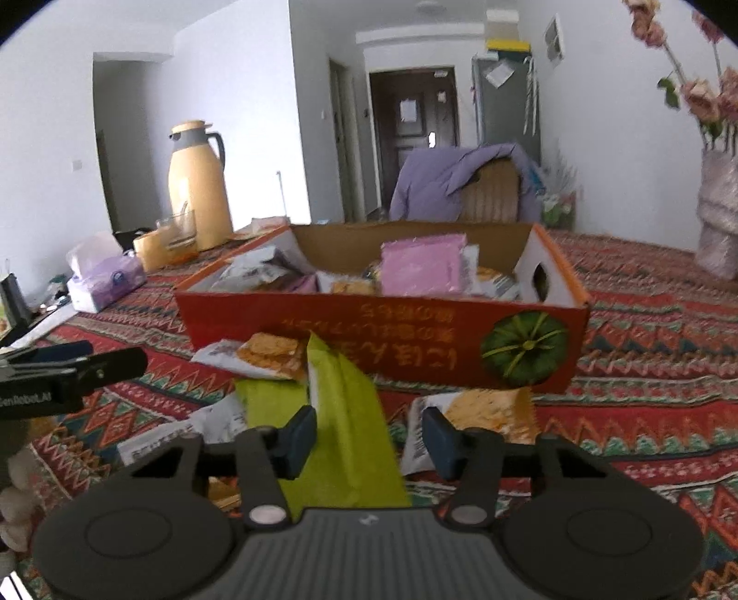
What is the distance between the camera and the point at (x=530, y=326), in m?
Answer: Around 0.195 meters.
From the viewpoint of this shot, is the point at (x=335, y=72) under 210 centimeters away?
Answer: no
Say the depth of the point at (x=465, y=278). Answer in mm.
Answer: Maybe 259 millimeters.
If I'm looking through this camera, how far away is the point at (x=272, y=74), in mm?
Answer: Maybe 2206 millimeters.
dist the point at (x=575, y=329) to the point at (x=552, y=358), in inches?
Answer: 1.0 inches
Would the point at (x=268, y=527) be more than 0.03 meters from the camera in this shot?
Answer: yes
